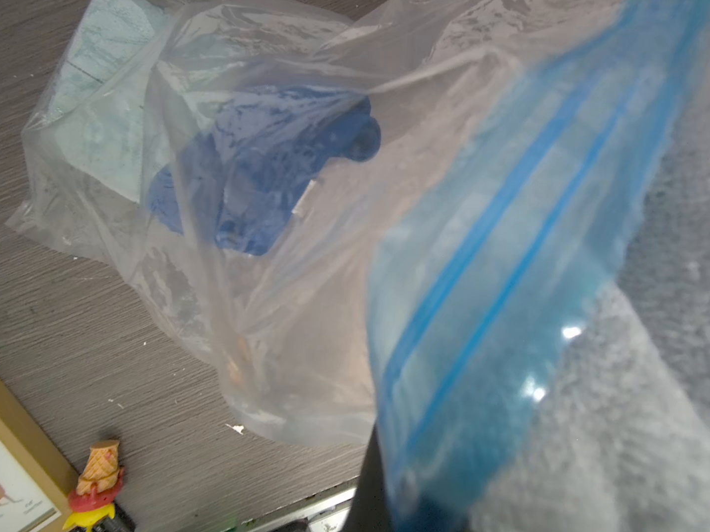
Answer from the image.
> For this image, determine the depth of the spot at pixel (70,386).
0.386 meters
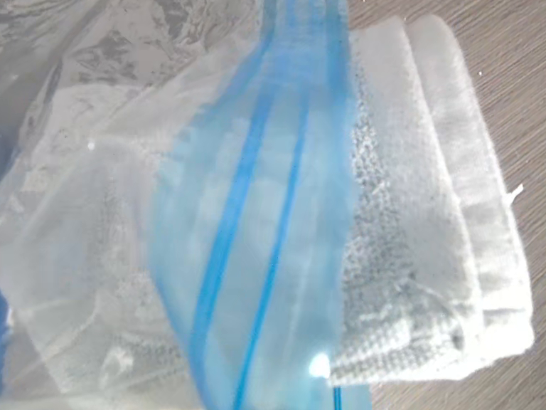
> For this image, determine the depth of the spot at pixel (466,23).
0.355 meters
